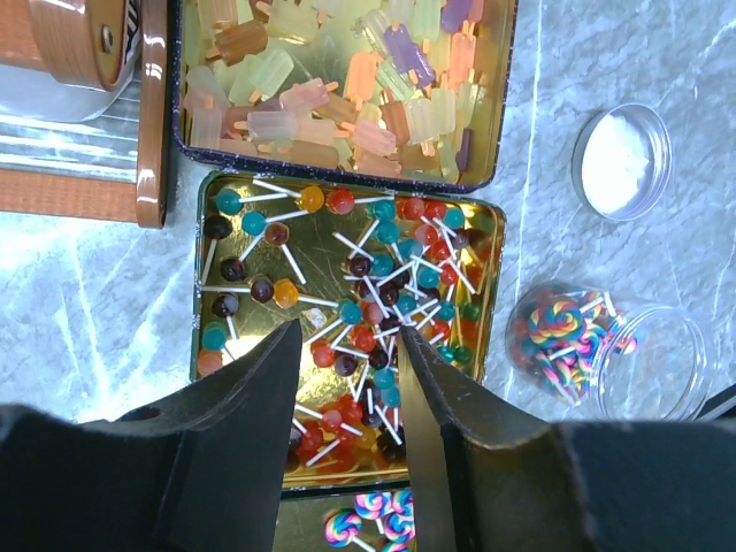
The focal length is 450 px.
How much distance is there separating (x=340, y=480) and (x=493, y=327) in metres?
0.156

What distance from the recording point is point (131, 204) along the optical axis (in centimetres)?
22.7

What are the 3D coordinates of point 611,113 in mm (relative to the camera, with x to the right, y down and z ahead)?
(185, -125, 337)

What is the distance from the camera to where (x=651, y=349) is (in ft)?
1.286

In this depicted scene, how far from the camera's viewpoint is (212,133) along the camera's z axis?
23.7 cm

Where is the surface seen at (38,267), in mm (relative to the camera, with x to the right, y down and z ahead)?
(-177, -6, 240)

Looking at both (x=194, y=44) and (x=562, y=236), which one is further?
(x=562, y=236)

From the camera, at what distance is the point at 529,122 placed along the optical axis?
1.047 feet

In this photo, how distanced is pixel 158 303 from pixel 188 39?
0.144 metres

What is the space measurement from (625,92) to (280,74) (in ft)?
0.862

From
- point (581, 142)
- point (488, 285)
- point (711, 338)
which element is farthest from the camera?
point (711, 338)

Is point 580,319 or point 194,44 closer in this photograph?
point 194,44

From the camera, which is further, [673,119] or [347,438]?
[673,119]

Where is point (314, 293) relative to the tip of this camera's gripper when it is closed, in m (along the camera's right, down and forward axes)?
(-0.027, -0.008, 0.135)

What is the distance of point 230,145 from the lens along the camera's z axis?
0.794 feet

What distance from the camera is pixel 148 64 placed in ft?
0.669

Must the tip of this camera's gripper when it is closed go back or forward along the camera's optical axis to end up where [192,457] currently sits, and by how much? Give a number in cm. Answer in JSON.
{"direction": "back", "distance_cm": 9.2}

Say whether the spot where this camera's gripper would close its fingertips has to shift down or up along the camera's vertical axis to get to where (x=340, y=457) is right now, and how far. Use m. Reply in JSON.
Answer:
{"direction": "down", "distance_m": 0.100}

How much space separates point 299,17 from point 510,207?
186 mm

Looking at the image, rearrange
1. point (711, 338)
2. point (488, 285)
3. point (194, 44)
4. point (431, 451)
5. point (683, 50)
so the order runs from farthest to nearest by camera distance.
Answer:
point (711, 338)
point (683, 50)
point (488, 285)
point (194, 44)
point (431, 451)

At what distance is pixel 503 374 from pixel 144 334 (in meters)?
0.254

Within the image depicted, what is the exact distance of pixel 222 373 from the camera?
9.7 centimetres

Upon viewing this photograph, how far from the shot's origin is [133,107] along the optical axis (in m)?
0.238

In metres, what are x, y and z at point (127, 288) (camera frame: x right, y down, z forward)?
(-0.137, 0.005, 0.255)

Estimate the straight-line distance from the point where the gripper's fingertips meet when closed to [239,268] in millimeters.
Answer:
132

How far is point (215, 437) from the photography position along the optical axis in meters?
0.066

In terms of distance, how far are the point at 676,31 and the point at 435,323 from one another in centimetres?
29.9
